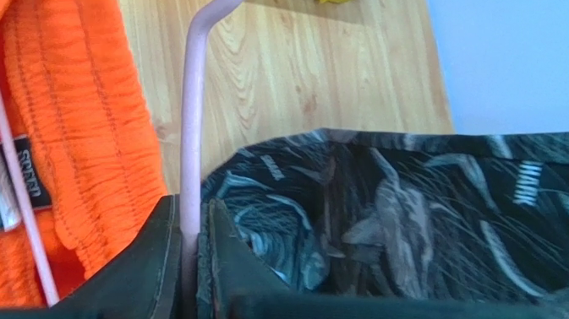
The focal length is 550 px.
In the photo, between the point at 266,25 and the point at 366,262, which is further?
the point at 266,25

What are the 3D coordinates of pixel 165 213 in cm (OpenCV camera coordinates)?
(-2.9, 1.3, 12.8)

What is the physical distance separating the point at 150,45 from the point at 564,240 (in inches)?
12.58

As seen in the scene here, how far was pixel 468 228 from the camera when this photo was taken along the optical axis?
0.323m

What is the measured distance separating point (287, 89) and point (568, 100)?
30.6cm

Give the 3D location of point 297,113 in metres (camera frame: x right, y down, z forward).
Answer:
(0.010, -0.045, 0.542)

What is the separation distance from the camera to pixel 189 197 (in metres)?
0.126

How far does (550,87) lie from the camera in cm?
64.3

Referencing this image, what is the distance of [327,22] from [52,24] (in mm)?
463

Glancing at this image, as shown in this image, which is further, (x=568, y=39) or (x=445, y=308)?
(x=568, y=39)

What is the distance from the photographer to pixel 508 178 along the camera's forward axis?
0.990 ft

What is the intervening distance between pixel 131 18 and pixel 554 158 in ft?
1.041

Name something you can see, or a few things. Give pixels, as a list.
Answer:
- hanger (192, 100)

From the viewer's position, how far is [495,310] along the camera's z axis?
0.037 meters

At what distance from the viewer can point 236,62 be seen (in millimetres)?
504

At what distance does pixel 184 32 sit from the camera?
471mm

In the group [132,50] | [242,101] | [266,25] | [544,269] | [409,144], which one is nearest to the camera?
[544,269]

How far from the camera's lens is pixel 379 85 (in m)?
0.637
